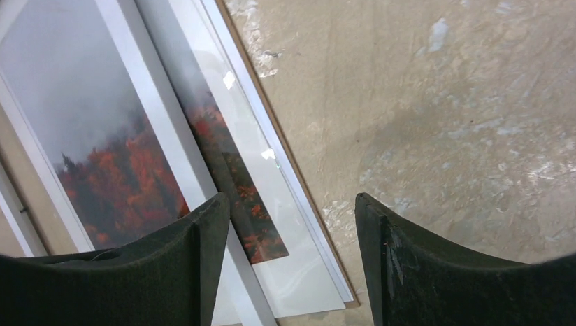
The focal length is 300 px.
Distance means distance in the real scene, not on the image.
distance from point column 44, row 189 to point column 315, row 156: 349 mm.
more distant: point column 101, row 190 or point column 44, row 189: Point column 44, row 189.
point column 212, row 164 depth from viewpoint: 243 mm.
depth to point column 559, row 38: 136 mm.
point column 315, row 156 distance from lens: 204 mm.
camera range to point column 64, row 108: 309 mm.
